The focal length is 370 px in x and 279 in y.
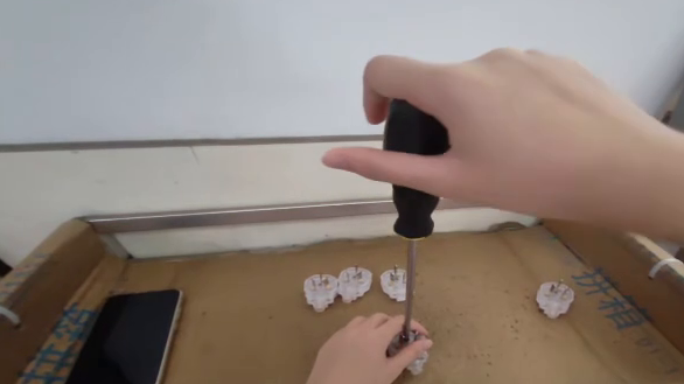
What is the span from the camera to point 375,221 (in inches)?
22.18

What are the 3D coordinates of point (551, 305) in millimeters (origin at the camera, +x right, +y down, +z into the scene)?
(235, 168, 365)

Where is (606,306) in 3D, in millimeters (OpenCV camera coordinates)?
(302, 172, 358)

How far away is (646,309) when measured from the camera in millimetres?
331

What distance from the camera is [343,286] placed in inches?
16.64

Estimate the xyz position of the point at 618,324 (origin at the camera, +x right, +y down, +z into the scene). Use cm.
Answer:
(30.2, 19.1, 33.6)

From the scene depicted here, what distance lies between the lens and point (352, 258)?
497 mm

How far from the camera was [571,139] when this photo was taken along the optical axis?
0.348 ft

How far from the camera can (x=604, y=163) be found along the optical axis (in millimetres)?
101

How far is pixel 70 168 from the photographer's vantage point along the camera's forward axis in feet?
1.675

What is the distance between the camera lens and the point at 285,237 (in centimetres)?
54.8

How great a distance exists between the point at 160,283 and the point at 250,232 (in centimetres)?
14.0

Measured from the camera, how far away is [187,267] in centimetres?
50.1
